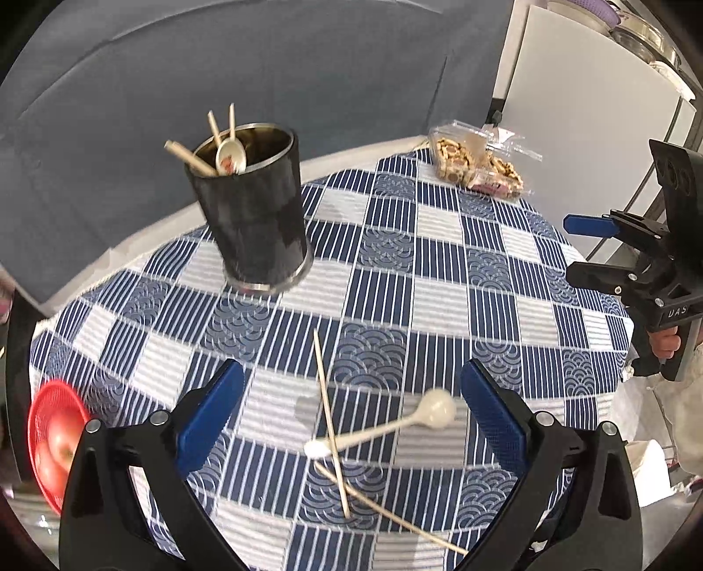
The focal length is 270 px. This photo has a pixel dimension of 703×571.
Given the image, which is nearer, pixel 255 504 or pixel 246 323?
pixel 255 504

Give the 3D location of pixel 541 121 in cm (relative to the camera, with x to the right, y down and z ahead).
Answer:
(51.8, -44.9, 49.4)

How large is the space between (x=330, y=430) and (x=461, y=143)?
22.49 inches

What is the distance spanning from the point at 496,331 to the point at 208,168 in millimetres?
358

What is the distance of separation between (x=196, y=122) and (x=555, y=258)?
2.000 ft

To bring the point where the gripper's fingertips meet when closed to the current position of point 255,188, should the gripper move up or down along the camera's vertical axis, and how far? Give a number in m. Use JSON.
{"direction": "up", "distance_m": 0.111}

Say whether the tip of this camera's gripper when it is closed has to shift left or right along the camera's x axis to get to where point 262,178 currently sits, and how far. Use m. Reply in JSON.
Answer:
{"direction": "left", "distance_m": 0.069}

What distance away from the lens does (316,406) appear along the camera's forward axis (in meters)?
0.24

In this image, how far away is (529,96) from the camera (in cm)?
48.3

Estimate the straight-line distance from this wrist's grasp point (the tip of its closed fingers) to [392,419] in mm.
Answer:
146

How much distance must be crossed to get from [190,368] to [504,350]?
36.0cm

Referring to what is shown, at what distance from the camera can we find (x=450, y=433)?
0.23m

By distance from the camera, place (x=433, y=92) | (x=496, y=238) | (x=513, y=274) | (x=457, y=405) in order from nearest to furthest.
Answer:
(x=457, y=405)
(x=513, y=274)
(x=496, y=238)
(x=433, y=92)

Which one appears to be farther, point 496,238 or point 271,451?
point 496,238

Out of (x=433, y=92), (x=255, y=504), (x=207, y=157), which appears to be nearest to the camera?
(x=255, y=504)

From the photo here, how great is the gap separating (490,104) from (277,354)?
0.80 meters

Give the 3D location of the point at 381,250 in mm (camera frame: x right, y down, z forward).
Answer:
(39, -46, 351)

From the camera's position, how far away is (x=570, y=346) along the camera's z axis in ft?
0.93

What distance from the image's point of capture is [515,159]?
2.085ft

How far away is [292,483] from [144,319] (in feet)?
0.86

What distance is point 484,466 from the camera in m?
0.20

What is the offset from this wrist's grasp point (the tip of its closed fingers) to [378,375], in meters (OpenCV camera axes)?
(0.028, 0.055, 0.129)

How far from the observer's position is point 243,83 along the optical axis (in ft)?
0.90

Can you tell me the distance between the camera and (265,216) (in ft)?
0.72

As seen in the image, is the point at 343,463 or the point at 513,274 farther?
the point at 513,274

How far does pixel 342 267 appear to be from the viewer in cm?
33.1

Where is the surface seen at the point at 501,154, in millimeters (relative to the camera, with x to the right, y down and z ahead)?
(337, -294, 484)
